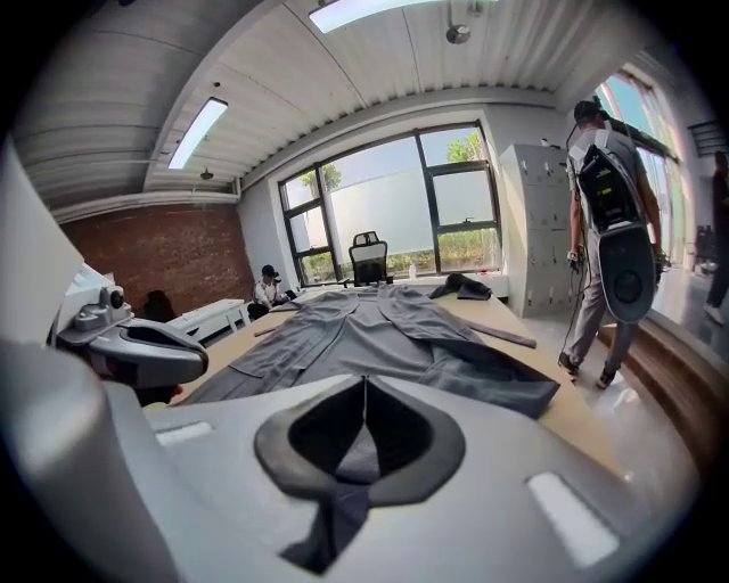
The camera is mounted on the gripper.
| distance from camera to the garment @ <375, 330> | 0.5 metres |
| estimated depth of the point at <279, 364> | 0.4 metres |
| farther target (the point at <461, 148>, the point at <239, 189>) | the point at <239, 189> |
| the point at <402, 141> camera depth | 2.0 metres |
| depth at the point at <440, 264> | 2.4 metres |
